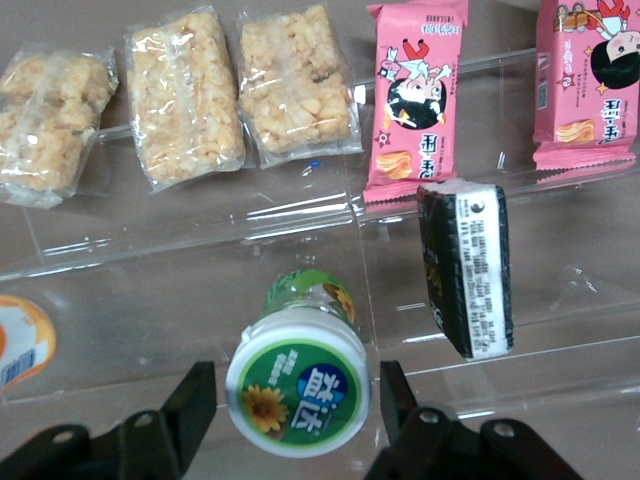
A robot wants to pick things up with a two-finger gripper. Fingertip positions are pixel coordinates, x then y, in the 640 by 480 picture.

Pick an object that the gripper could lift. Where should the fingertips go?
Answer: [[216, 345], [389, 367]]

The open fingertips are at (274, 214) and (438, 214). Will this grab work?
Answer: No

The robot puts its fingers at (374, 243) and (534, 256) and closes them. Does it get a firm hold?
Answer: Yes

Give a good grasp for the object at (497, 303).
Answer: [[379, 229], [527, 291]]

